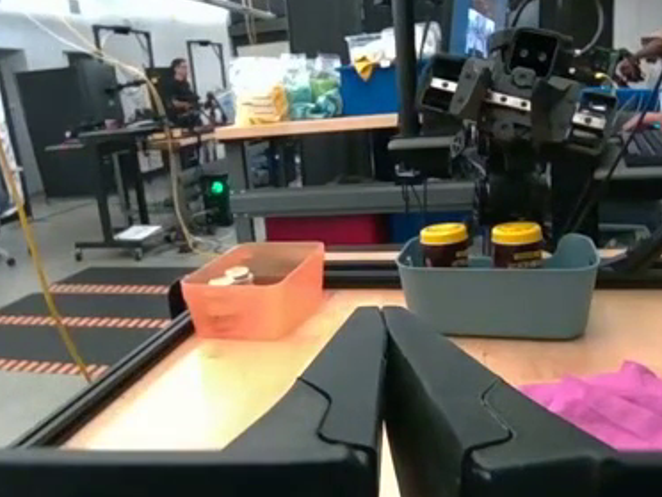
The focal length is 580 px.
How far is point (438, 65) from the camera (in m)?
0.590
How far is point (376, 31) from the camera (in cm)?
263.0
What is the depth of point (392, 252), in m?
0.943
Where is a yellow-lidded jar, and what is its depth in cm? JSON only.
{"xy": [444, 236], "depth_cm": 60.2}
